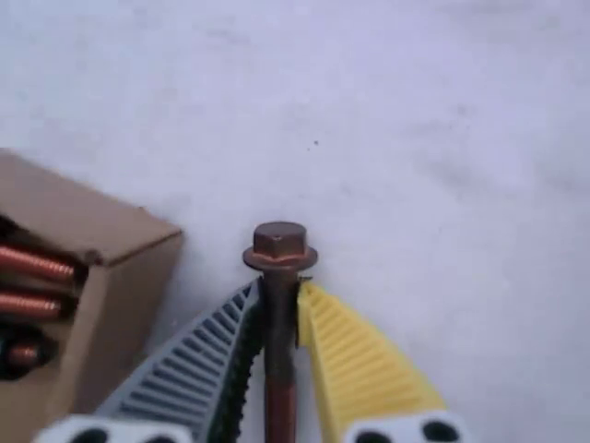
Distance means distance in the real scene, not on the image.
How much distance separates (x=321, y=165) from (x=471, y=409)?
0.088 meters

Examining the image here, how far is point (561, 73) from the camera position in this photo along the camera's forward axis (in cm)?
10.7

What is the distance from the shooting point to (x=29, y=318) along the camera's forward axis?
0.135 metres

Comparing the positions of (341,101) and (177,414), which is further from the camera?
(341,101)

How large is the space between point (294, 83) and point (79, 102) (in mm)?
65

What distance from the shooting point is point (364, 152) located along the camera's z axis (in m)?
0.117

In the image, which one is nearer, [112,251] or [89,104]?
[112,251]

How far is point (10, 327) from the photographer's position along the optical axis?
132mm

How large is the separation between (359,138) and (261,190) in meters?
0.032

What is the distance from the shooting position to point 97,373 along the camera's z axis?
10.6 cm

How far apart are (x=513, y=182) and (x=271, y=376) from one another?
0.088 meters

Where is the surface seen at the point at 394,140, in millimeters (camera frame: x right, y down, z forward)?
(27, -22, 116)

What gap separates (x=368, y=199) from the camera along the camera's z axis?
120 mm

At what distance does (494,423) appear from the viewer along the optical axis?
0.129 m

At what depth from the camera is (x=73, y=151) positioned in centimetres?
12.8

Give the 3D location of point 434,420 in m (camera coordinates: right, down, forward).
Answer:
(0.025, 0.036, 0.076)

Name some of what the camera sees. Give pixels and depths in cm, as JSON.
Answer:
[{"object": "bolt", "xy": [278, 247], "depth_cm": 11.3}, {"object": "box", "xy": [100, 242], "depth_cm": 9.7}]
